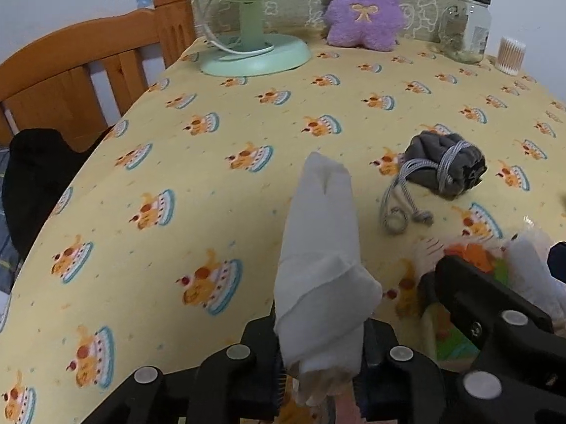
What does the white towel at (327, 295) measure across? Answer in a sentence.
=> Width-wise, the white towel at (327, 295) comes in at 2.8cm.
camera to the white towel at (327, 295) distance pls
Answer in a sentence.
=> The white towel at (327, 295) appears at a camera distance of 7.1cm.
